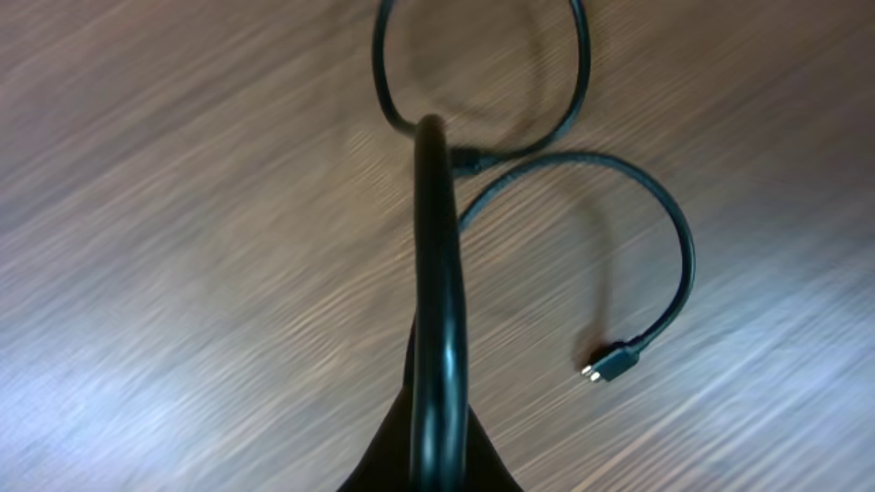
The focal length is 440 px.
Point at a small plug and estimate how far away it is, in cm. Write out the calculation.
Location: (611, 361)
Edges: (588, 377), (630, 347)
Size in the image = √((630 - 588)² + (377 - 347)²) = 52 px
Real size ≈ 2.7 cm
Depth = focal length · real size / size in the image = 440 · 2.7 / 52 = 22.8 cm
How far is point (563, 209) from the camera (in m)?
0.235
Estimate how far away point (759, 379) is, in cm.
24.0
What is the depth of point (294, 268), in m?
0.224
